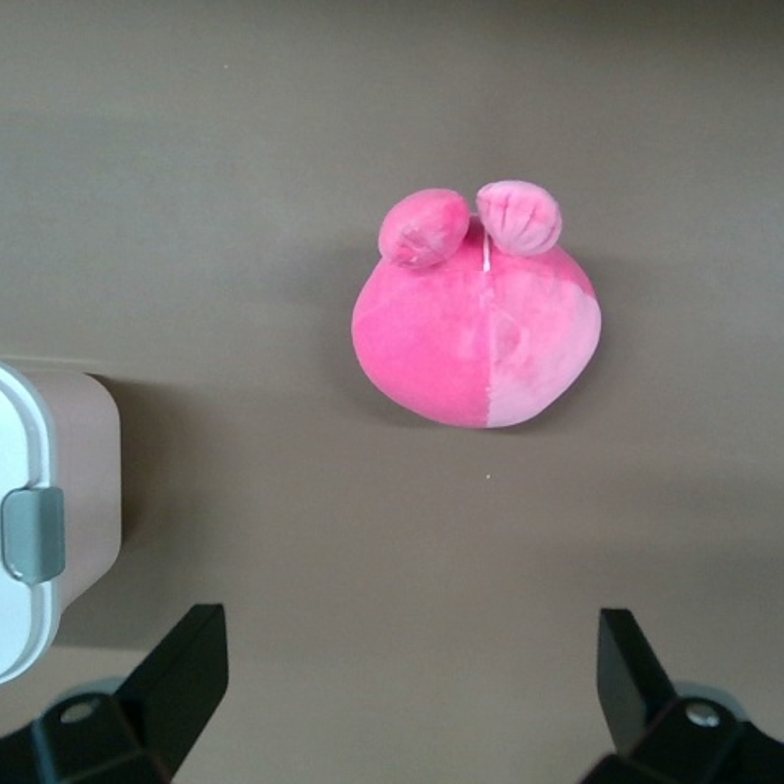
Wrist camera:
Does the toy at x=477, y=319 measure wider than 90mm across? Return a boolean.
True

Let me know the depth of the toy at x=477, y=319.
16.5in.

